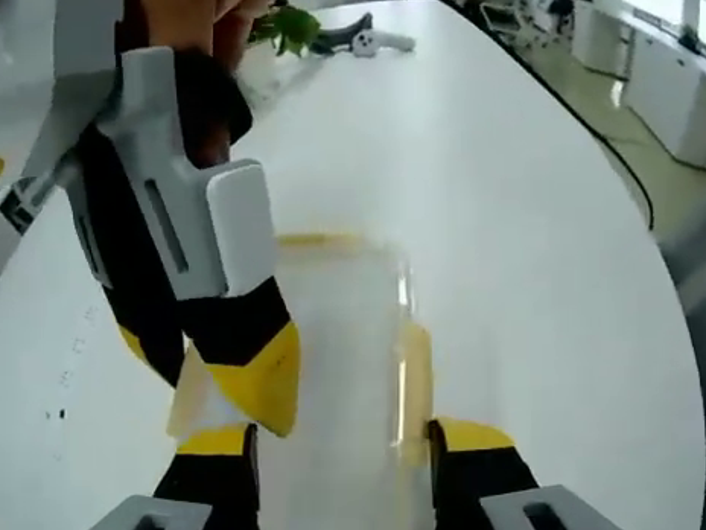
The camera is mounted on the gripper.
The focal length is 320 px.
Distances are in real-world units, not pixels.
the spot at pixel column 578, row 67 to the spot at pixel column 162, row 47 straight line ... 4123 mm
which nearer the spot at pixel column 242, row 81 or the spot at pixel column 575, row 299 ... The spot at pixel column 575, row 299
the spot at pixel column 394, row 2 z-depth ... 1145 mm
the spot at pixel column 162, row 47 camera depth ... 50 mm
